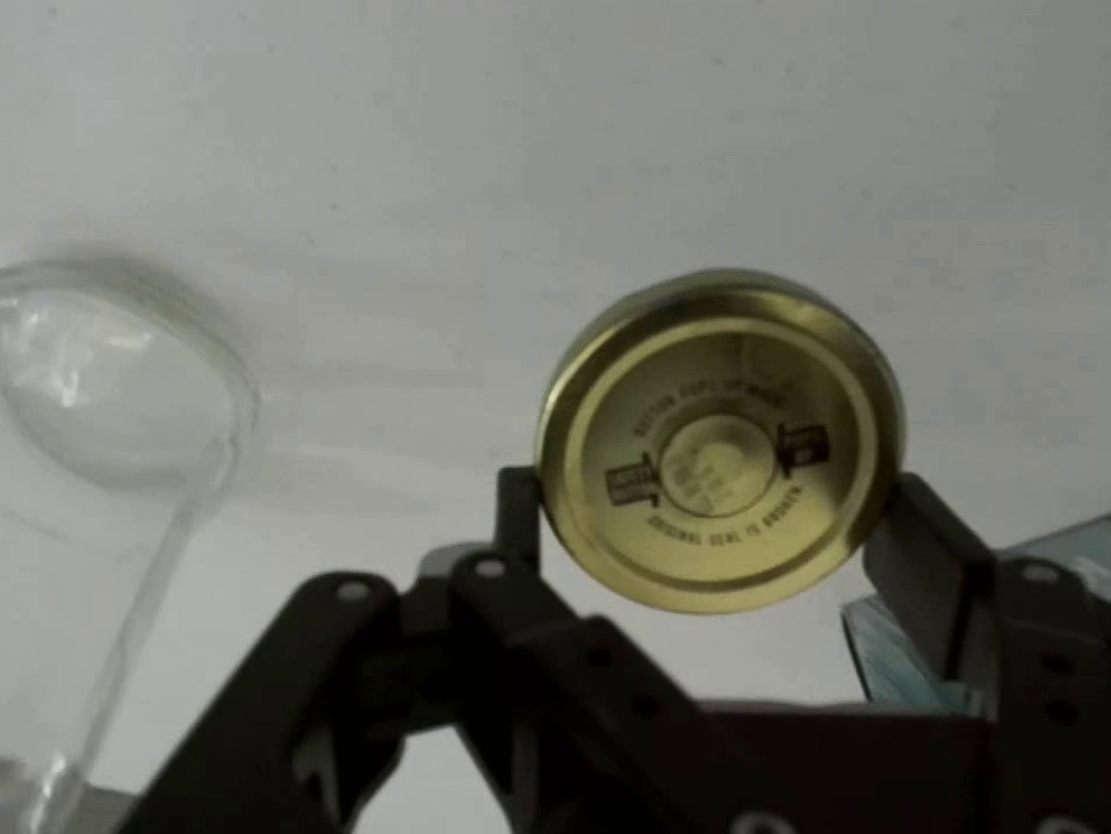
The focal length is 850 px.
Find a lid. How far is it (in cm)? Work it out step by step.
Pixel: (721, 462)
Endpoints: (637, 600), (795, 285)
Span in pixels = sqrt((795 - 637)**2 + (600 - 285)**2) = 352 px
True span ~ 6.4 cm
Distance from the camera = focal length * true span / span in pixels = 850 * 6.4 / 352 = 15.5 cm
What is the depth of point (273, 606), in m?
0.307
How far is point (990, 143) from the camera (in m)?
0.213
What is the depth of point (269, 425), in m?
0.262
